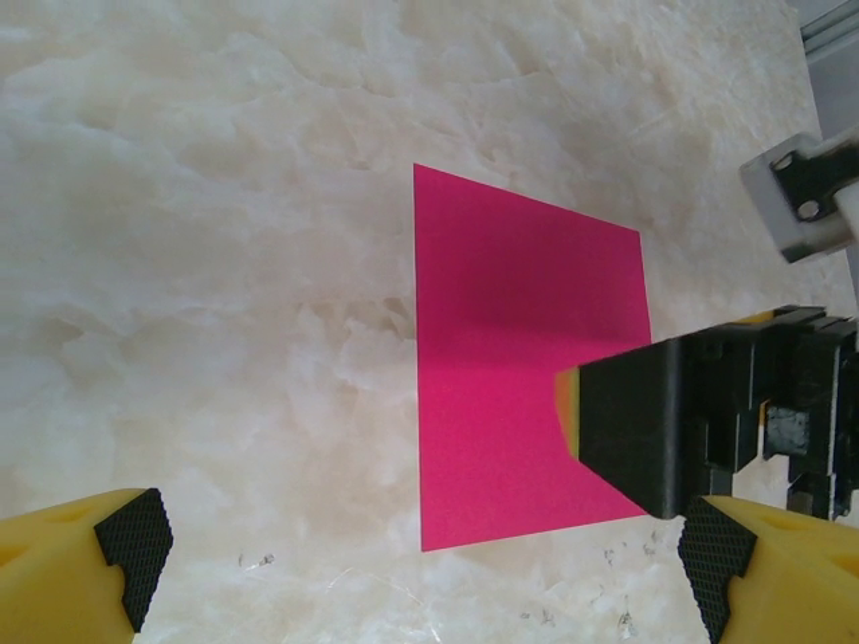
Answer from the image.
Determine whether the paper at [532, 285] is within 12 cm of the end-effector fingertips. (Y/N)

N

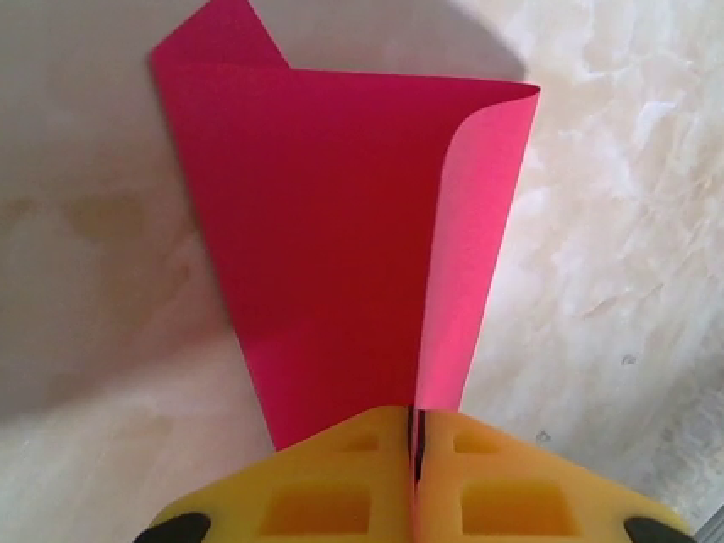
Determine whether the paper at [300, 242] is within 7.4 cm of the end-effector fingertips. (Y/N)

Y

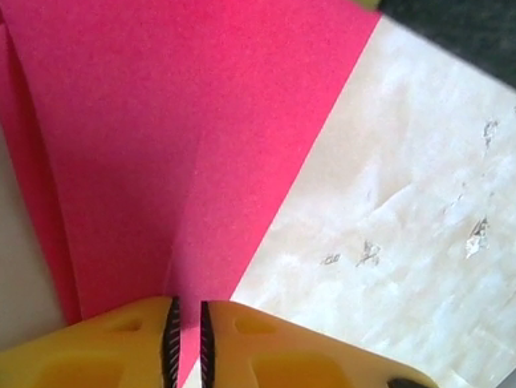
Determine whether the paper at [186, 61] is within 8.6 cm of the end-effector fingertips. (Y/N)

Y

